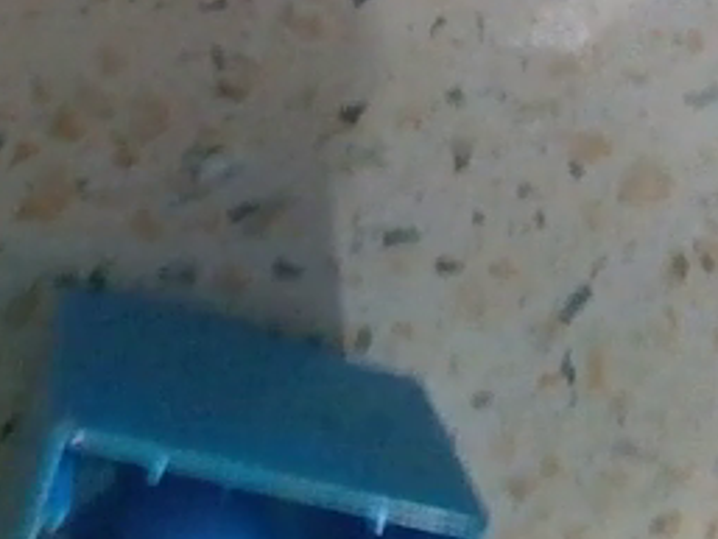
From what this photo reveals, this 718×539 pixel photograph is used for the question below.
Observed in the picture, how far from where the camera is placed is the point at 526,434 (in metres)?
0.11

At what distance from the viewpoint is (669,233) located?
0.10 m

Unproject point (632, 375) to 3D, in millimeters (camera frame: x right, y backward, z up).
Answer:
(25, -105, -10)

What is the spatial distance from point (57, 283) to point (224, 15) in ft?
0.09

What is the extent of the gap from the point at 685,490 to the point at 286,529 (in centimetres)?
4.8

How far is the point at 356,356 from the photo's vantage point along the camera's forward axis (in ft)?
0.32

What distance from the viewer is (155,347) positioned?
3.30 inches

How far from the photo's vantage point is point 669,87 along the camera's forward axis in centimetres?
9.3

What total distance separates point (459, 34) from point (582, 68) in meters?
0.01

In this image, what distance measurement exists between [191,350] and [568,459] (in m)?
0.04

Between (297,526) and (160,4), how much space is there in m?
0.04

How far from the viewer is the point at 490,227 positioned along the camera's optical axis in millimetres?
95

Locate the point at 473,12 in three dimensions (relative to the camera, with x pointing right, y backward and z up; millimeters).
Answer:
(9, -87, 20)

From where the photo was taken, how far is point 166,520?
79 millimetres

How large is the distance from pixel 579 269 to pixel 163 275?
3.7 centimetres

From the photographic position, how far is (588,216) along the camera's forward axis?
97 mm

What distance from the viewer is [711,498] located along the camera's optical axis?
4.47 inches

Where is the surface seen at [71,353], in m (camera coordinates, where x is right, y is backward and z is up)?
(-0.021, -0.078, -0.006)
